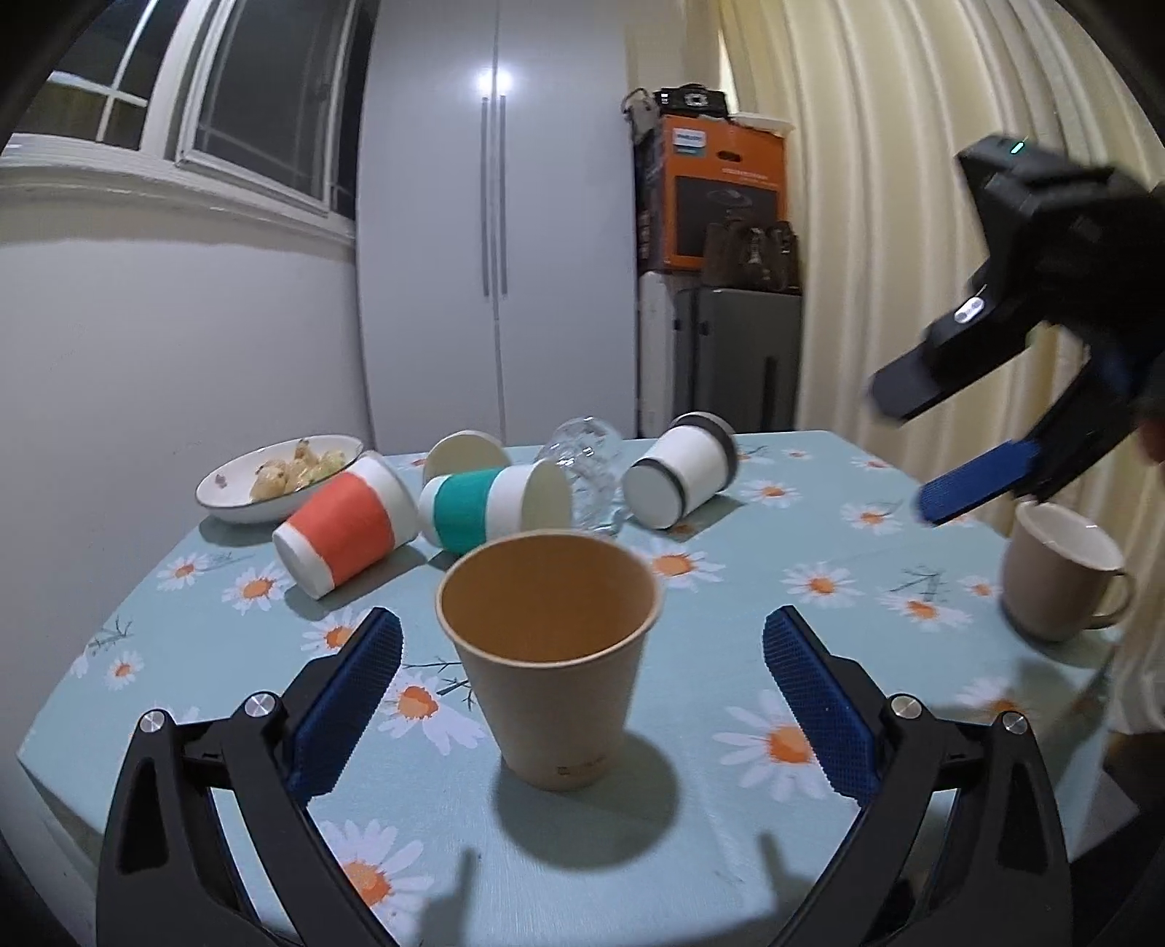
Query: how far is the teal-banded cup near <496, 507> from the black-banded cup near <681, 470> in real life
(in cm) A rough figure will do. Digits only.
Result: 14
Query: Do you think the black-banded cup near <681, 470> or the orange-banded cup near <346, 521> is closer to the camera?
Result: orange-banded cup
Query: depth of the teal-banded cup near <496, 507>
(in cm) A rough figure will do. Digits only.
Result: 27
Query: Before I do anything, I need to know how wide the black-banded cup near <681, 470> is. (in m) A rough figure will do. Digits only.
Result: 0.06
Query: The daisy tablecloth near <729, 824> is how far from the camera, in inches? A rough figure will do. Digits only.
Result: 5
